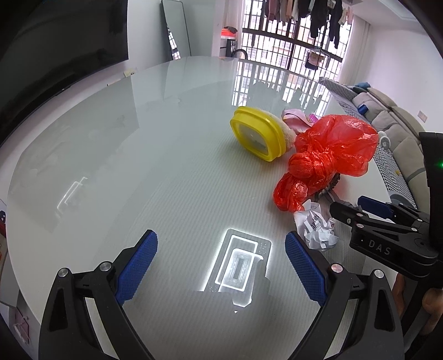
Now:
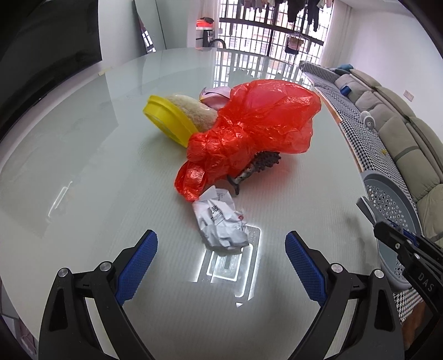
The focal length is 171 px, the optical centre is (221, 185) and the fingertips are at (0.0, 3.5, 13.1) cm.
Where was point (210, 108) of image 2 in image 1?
[290, 128]
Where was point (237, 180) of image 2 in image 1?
[319, 196]
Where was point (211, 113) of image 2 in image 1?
[293, 133]
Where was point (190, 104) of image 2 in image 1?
[278, 123]
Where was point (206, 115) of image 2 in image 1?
[290, 135]
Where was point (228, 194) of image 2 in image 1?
[319, 207]
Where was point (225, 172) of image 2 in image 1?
[320, 189]
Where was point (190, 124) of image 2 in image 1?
[283, 141]
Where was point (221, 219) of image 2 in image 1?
[320, 227]
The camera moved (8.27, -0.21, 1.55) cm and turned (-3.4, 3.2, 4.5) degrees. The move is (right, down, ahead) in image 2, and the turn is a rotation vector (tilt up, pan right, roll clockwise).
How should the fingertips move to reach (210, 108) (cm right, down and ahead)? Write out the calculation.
Match in image 1: (290, 128)
Lens distortion: too large to triangulate
Depth by eye ≈ 17.5 cm
Right of the camera ≈ -1.3 cm
Down from the camera ≈ -8.4 cm
From the fingertips = (right, down, depth) - fingertips = (-1.3, -8.4, 17.5) - (0.0, 3.5, 13.1) = (-1.3, -11.9, 4.4) cm
Would the fingertips close on that exact spot? no
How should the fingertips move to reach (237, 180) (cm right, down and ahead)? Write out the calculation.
Match in image 1: (319, 196)
Lens distortion: too large to triangulate
Depth by eye ≈ 15.1 cm
Right of the camera = (x - centre x) · depth / focal length = (237 - 221) · 15.1 / 171 = 1.4 cm
Down from the camera = (y - centre y) · depth / focal length = (180 - 185) · 15.1 / 171 = -0.4 cm
From the fingertips = (right, down, depth) - fingertips = (1.4, -0.4, 15.1) - (0.0, 3.5, 13.1) = (1.4, -3.9, 2.0) cm
Would the fingertips close on that exact spot? no
